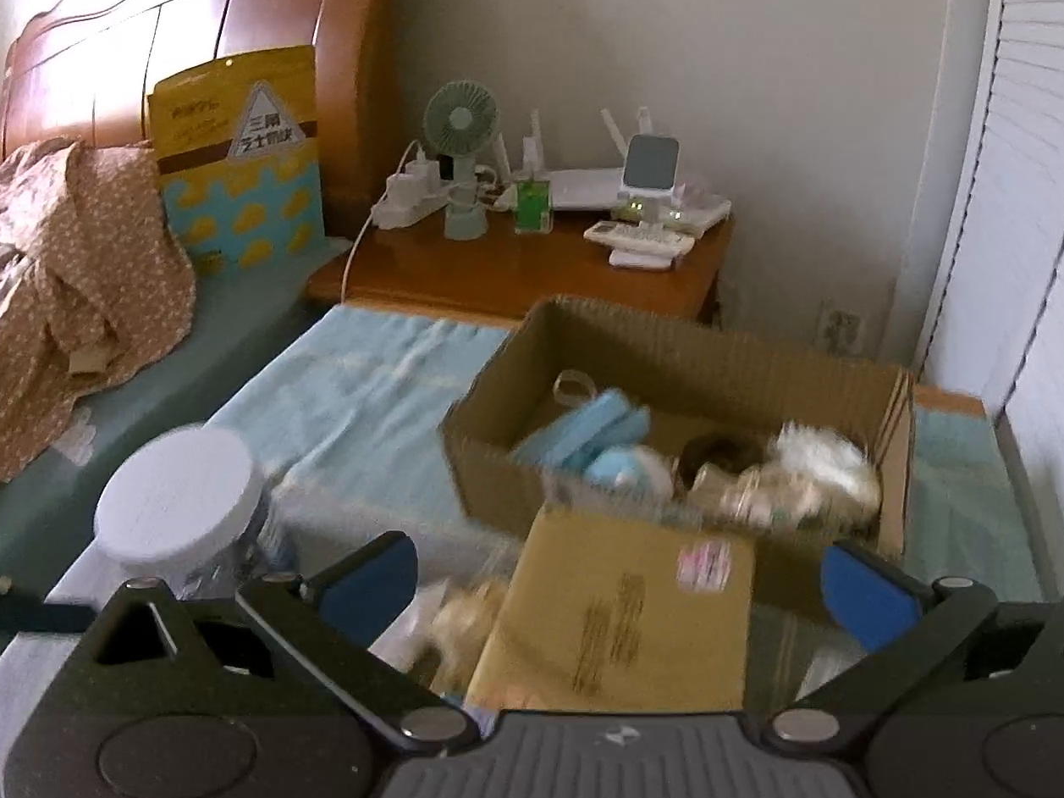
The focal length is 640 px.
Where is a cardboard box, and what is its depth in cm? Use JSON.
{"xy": [622, 615], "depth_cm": 22.2}
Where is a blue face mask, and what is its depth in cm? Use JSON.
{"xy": [608, 420], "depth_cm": 33.5}
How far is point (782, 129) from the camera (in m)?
0.84
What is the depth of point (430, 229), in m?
0.84
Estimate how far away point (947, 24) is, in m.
0.68
